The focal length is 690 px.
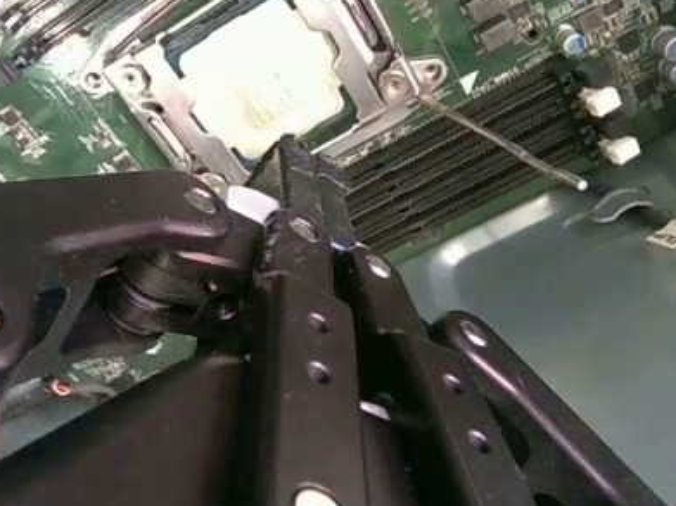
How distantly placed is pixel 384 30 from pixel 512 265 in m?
0.093

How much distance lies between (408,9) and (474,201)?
74 mm

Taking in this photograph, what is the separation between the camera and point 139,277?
10.3 cm

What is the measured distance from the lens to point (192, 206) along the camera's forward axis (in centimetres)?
10.8

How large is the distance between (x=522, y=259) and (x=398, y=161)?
0.054 m

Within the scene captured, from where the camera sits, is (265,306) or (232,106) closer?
(265,306)

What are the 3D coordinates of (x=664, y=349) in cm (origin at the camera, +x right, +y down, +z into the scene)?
(8.6, 2.6, 19.6)

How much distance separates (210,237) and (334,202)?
0.147 feet

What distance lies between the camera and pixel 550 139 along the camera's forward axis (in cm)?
23.9

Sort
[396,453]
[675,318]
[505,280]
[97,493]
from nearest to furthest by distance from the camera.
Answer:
1. [97,493]
2. [396,453]
3. [675,318]
4. [505,280]

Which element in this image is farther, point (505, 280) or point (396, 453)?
point (505, 280)

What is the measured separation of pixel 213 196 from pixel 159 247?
18mm

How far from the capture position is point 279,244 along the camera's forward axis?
0.373 ft

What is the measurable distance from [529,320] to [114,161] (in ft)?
0.478

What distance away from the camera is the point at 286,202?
135mm

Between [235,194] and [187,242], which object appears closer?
[187,242]

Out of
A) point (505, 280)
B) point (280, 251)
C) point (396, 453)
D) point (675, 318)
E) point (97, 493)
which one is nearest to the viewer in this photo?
point (97, 493)

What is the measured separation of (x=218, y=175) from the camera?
0.229 metres

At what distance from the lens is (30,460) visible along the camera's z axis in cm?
6.0

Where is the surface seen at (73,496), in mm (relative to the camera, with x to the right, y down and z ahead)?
(-23, 22, 59)

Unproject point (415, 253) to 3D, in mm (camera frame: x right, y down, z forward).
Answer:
(28, 0, 263)

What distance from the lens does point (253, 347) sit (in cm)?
8.8

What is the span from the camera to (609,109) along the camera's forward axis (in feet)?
0.714
